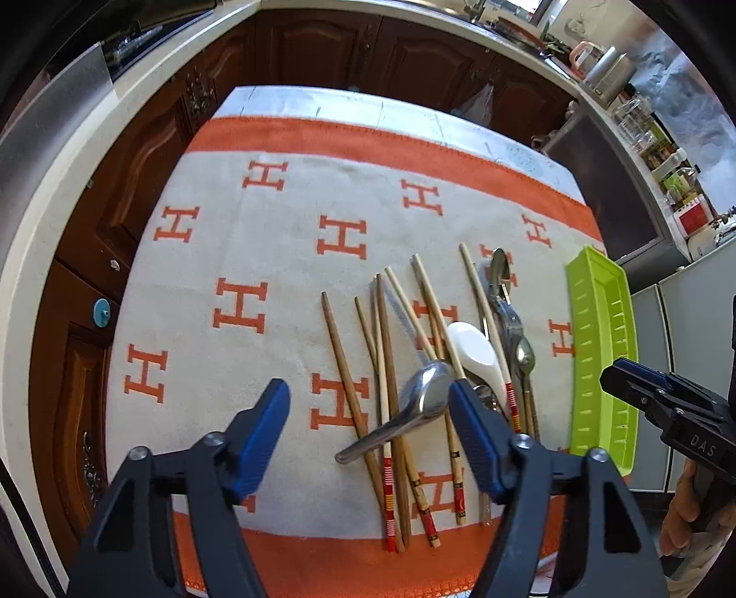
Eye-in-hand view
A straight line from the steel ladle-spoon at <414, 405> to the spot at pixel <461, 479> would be 9.2 centimeters long.
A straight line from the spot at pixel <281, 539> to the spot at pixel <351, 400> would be 13.7 centimeters long.
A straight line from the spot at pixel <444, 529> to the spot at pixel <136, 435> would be 28.4 centimeters long.
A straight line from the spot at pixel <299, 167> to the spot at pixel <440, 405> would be 27.6 centimeters long.
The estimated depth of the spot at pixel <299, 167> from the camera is 27.8 centimeters.
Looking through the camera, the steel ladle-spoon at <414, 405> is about 19.7 centimeters away.
